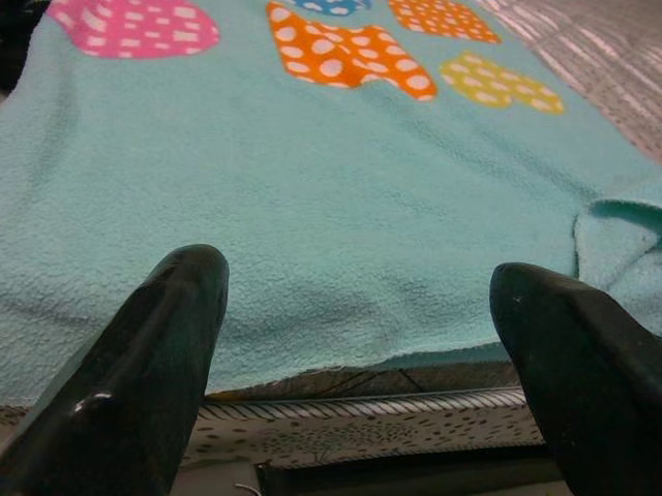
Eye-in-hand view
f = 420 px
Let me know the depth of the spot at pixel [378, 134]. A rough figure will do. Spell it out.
Eleven inches
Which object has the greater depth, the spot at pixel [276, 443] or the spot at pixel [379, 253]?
The spot at pixel [276, 443]
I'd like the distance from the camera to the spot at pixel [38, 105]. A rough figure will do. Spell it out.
Nine inches
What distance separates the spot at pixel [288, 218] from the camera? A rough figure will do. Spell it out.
Eight inches
